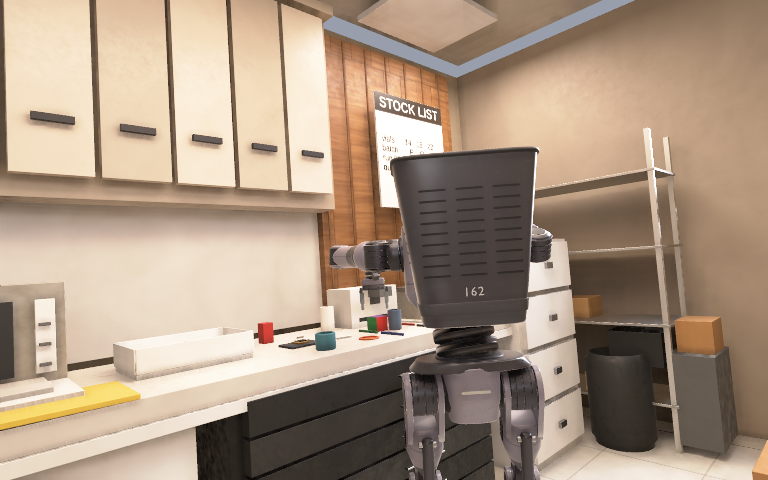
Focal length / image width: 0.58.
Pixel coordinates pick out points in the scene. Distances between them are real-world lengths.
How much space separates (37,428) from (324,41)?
8.720 feet

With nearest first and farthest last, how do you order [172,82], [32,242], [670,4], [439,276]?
1. [439,276]
2. [32,242]
3. [172,82]
4. [670,4]

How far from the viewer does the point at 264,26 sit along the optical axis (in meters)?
2.461

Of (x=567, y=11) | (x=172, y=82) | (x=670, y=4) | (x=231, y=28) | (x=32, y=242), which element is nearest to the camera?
(x=32, y=242)

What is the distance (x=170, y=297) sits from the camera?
2273 millimetres

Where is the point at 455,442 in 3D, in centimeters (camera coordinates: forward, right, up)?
(205.2, 32.2, -91.2)

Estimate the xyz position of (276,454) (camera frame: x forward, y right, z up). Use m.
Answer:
(1.456, -0.343, -0.685)

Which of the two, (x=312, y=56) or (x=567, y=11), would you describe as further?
(x=567, y=11)

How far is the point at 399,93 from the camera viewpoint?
347.5cm

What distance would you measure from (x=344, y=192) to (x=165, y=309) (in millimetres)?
1302

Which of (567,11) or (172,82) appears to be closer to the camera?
(172,82)

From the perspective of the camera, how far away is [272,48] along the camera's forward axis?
248.3 cm

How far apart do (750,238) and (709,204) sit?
0.291 m

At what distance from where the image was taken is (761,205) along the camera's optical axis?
104.14 inches

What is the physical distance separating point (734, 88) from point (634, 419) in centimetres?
204.6

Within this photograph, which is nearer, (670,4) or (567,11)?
(670,4)

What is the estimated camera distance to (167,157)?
2.056 metres

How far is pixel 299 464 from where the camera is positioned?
1.509 meters

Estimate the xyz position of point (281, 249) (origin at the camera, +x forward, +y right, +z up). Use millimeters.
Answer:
(2724, -613, -57)

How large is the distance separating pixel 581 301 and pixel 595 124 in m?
1.303

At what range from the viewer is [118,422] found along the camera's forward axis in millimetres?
1180

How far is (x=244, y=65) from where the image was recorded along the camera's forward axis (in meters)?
2.359

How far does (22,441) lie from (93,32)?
169.6 cm
